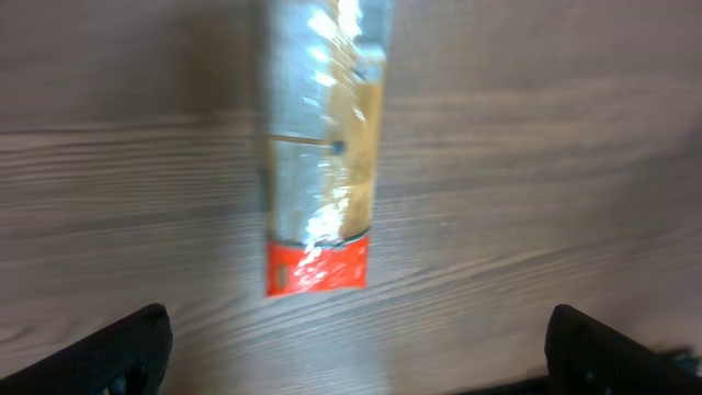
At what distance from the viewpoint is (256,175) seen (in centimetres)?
25.4

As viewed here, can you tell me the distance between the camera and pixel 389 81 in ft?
0.772

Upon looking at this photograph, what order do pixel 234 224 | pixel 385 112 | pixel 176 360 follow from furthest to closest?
1. pixel 176 360
2. pixel 234 224
3. pixel 385 112

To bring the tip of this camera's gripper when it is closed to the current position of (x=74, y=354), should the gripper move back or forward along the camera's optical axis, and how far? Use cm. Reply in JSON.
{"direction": "back", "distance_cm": 2.8}

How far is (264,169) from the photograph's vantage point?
0.253 metres

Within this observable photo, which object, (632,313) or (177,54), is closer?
(177,54)

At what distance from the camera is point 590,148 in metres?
0.289

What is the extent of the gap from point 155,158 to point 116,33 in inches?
3.01

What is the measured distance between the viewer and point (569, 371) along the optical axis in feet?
0.264

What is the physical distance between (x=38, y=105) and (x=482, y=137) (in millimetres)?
290

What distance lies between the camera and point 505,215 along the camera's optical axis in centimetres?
31.0

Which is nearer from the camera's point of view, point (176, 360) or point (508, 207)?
point (508, 207)

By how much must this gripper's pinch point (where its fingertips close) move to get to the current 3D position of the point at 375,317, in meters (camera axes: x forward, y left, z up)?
(0.253, -0.023, -0.082)

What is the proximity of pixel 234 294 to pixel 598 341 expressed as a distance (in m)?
0.284

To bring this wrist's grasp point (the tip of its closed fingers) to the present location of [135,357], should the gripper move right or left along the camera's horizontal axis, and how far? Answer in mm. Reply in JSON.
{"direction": "left", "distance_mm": 49}

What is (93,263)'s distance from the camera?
0.268 meters

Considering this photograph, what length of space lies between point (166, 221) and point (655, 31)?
37.4cm

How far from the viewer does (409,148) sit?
0.262 m

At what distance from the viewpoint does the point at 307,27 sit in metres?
0.175

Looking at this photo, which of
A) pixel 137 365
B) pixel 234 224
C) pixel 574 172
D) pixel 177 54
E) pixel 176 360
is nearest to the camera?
pixel 137 365

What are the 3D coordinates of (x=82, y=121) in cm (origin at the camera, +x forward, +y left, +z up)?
(21.7, 16.7, 4.8)

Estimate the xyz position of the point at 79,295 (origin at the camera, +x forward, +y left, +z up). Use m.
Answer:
(0.281, 0.218, -0.077)

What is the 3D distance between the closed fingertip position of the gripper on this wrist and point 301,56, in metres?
0.139

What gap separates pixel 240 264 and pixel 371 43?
0.198m

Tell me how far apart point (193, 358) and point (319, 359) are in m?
0.122

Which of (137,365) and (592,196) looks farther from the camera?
(592,196)

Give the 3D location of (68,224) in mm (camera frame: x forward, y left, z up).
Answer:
(249, 202, -18)
